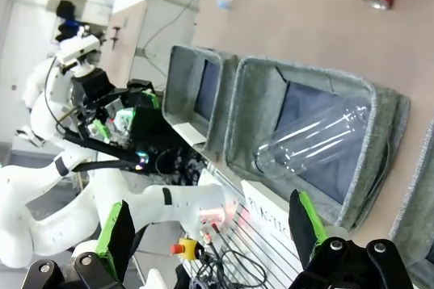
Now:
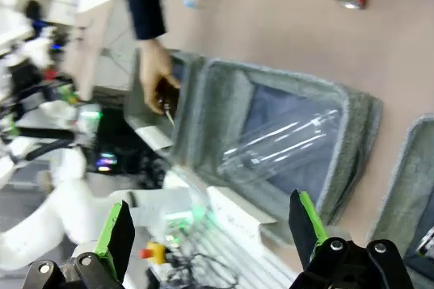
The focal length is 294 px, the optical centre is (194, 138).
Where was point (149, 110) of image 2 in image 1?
[185, 108]
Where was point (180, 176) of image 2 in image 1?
[214, 174]
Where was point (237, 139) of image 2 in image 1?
[270, 135]
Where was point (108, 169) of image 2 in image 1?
[141, 168]
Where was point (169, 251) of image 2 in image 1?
[200, 247]
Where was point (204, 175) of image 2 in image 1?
[237, 170]
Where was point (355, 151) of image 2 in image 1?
[383, 146]
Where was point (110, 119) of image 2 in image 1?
[143, 118]
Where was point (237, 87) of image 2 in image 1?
[270, 85]
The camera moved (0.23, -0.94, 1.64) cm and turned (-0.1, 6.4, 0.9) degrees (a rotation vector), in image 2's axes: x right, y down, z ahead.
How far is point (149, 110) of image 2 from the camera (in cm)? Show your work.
Same point in image 1: (185, 108)
Lens distortion: small
Without the rotation = (185, 108) rotated by (0.1, -6.4, -0.9) degrees = (151, 108)
Disparity in x = 151 - 149 = 2 px, too small to triangulate
Estimated depth ≈ 78.9 cm
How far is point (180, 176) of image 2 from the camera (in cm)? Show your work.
Same point in image 1: (214, 174)
Lens distortion: small
Without the rotation = (214, 174) rotated by (0.1, -6.4, -0.9) degrees = (182, 173)
Disparity in y = 173 - 176 = -3 px, too small to triangulate
Estimated depth ≈ 90.8 cm
